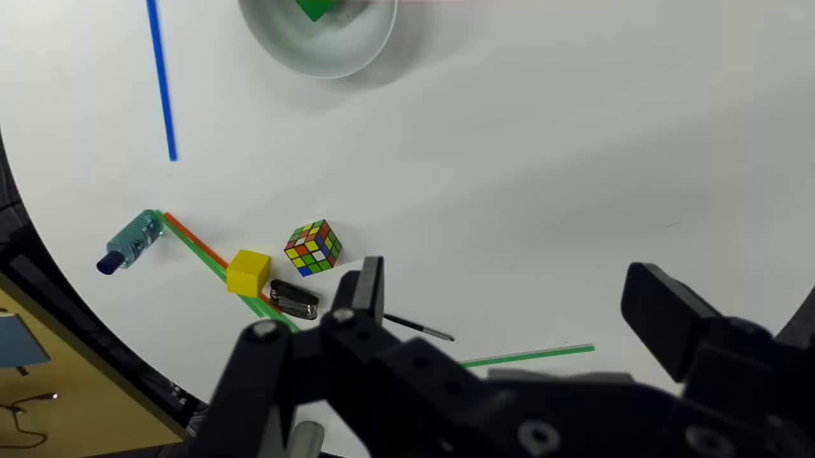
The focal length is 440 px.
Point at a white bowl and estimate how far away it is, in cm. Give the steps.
Location: (326, 48)
Edge pixels: (257, 39), (387, 39)
Size in the image = 387 - 257 = 130 px
Actual size ≈ 13.1 cm
Distance from the camera = focal length * actual size / size in the image = 440 * 13.1 / 130 = 44.3 cm
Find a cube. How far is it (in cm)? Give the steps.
Location: (312, 250)
Edge pixels: (292, 262), (335, 234)
Size in the image = sqrt((335 - 292)^2 + (262 - 234)^2) = 51 px
Actual size ≈ 7.5 cm
Distance from the camera = focal length * actual size / size in the image = 440 * 7.5 / 51 = 64.7 cm
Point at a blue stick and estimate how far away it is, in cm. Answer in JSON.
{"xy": [156, 40], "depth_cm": 52.1}
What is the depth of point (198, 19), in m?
0.505
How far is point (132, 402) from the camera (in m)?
1.086
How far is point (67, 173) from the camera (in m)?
0.652
